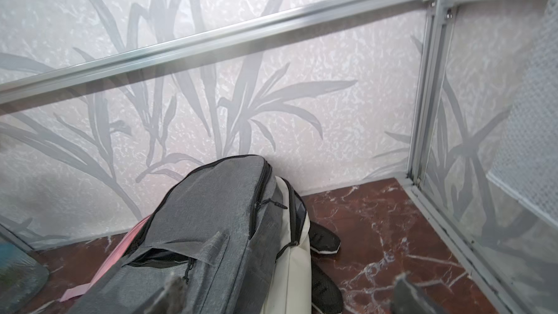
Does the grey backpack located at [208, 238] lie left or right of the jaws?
left
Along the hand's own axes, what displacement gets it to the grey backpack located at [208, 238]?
left by 12.4 cm; down by 15.0 cm; forward by 18.1 cm
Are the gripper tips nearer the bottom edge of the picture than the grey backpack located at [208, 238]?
yes
